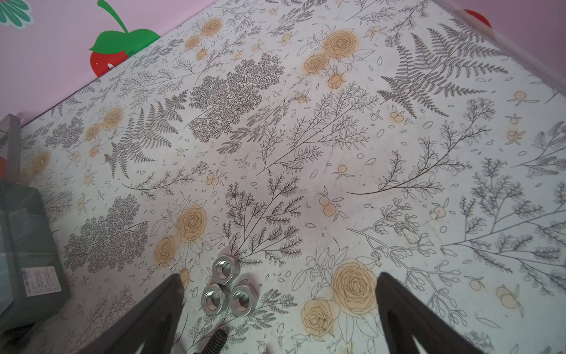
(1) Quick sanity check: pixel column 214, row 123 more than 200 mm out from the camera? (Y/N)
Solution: Y
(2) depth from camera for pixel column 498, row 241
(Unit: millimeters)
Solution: Roughly 161 mm
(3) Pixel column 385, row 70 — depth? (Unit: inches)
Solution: Roughly 9.2 in
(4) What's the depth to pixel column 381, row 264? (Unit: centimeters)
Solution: Roughly 17.6 cm
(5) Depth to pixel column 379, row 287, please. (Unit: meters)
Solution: Roughly 0.094 m
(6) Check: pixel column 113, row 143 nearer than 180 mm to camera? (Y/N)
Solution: N
